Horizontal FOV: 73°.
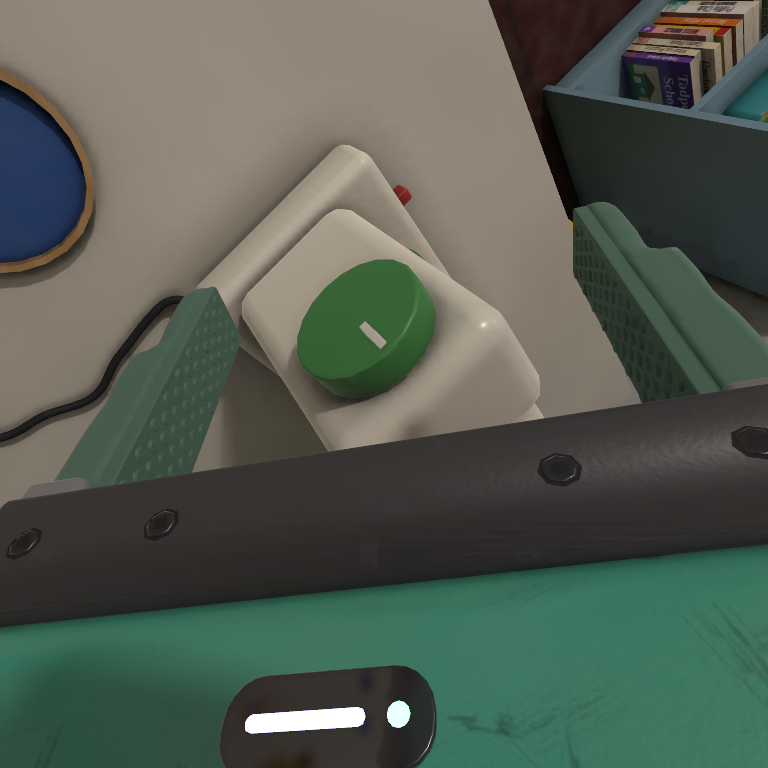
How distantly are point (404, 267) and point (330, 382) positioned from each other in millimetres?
62

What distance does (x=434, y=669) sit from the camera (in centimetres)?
4.6

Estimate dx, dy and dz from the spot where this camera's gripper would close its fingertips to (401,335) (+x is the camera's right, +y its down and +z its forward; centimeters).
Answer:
(0.5, 1.0, 6.6)

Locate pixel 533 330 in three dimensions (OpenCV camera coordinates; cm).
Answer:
(17.4, -6.2, 60.4)

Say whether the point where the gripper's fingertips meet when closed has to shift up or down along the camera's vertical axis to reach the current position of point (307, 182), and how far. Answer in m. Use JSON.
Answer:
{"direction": "up", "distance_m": 0.111}

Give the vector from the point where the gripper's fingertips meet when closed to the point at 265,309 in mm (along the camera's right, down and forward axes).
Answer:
(-75, -16, 169)

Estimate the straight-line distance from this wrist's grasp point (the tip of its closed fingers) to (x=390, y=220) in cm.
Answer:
24.4

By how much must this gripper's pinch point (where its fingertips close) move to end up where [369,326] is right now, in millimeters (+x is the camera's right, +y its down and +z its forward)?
(-9, 5, 77)

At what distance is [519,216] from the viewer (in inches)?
19.70

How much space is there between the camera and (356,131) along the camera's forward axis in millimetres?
381

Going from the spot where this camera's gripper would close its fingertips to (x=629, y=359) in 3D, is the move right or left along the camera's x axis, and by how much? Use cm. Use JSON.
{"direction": "right", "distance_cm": 4.9}

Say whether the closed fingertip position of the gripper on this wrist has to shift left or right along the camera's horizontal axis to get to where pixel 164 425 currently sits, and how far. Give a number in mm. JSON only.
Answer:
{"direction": "left", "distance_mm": 51}

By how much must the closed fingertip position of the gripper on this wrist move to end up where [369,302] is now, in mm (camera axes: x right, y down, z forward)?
(-9, -7, 87)

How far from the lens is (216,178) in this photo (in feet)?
1.16

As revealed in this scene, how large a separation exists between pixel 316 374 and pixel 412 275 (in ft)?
0.20

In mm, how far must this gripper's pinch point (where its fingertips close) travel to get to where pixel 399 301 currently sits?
77

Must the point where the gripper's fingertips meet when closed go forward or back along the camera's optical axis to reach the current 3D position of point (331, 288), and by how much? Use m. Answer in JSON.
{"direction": "forward", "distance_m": 0.108}

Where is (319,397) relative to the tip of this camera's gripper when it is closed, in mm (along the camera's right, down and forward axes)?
(-34, 37, 103)

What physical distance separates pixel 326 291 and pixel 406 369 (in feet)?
0.21

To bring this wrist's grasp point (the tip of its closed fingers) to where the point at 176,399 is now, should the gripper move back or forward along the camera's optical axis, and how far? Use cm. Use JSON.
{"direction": "back", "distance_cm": 2.8}
